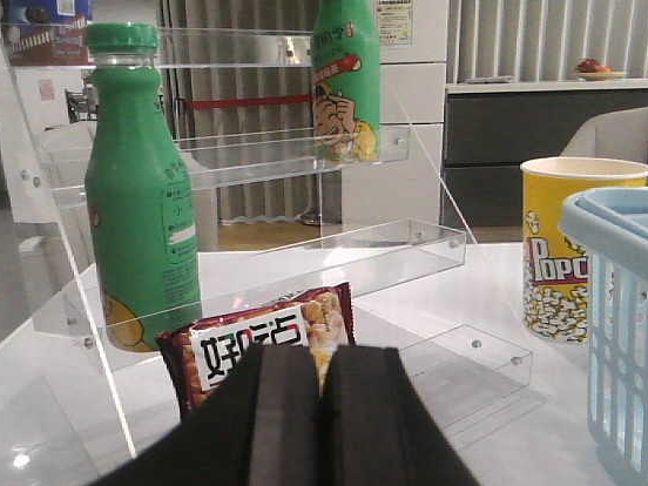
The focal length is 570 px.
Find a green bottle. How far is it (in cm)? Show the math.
Location: (139, 190)
Opposite edges: (116, 23), (157, 333)
Apparent span = √((157 - 116)² + (333 - 23)²) = 313 px
Physical span ≈ 18.7 cm
Distance = focal length × physical span / apparent span = 570 × 18.7 / 313 = 34.1 cm
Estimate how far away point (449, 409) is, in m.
0.492
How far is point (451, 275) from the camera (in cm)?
81.0
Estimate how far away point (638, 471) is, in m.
0.366
